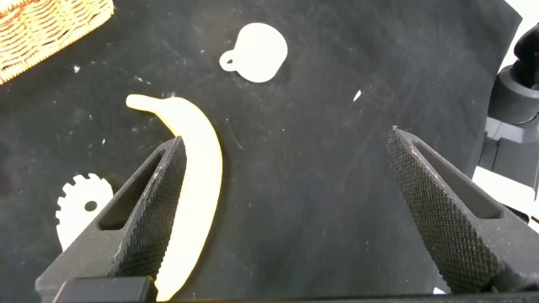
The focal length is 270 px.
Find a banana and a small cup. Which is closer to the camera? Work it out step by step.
Banana: at (198, 185), depth: about 23.3 cm
Small cup: at (256, 51), depth: about 28.6 cm
Comparison: 23.3 < 28.6
Closer: banana
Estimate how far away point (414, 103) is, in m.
0.39
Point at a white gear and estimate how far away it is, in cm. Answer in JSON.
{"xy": [80, 202], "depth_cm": 22.3}
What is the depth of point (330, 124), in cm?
33.0
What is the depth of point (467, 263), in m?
0.07
